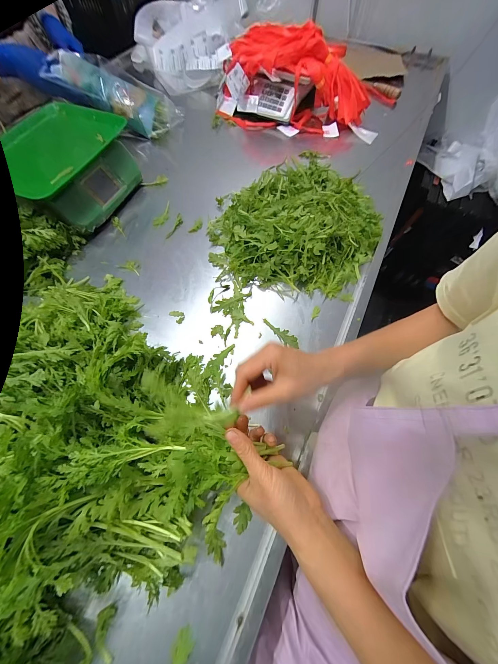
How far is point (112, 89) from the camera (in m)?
0.631
